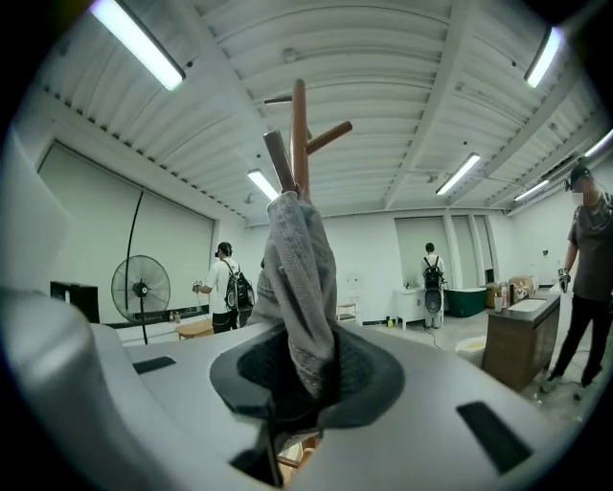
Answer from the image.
From the camera's viewpoint, the closer of the spot at pixel (343, 138) and the spot at pixel (387, 300) is the spot at pixel (343, 138).
From the viewpoint of this photo, the spot at pixel (192, 219) is 3.3 meters away.
The range from the camera to the spot at pixel (363, 124) is 1.8 meters.
The spot at pixel (221, 184) has a depth from the camera of 3.1 meters.
